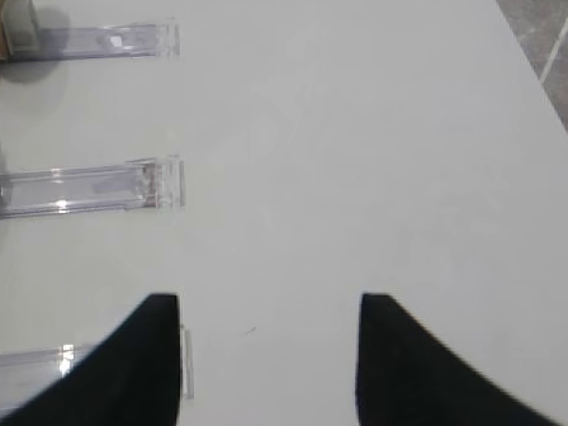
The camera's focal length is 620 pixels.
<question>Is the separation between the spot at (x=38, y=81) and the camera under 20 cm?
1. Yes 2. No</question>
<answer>2</answer>
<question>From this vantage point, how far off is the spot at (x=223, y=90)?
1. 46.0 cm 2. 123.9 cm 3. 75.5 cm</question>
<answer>1</answer>
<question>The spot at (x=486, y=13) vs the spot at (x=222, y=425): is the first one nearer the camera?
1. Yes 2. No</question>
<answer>2</answer>
